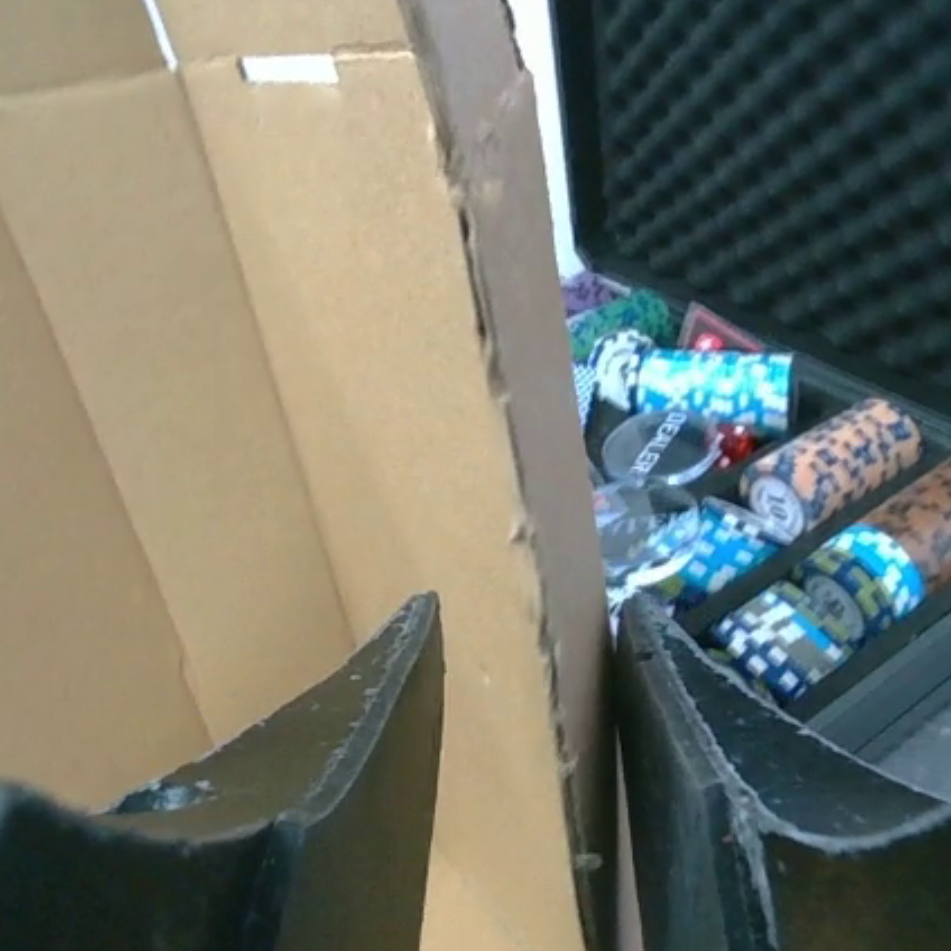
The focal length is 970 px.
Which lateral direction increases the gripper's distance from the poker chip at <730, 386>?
left
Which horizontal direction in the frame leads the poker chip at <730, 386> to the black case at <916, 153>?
right
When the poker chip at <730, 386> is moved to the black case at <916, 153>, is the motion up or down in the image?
up
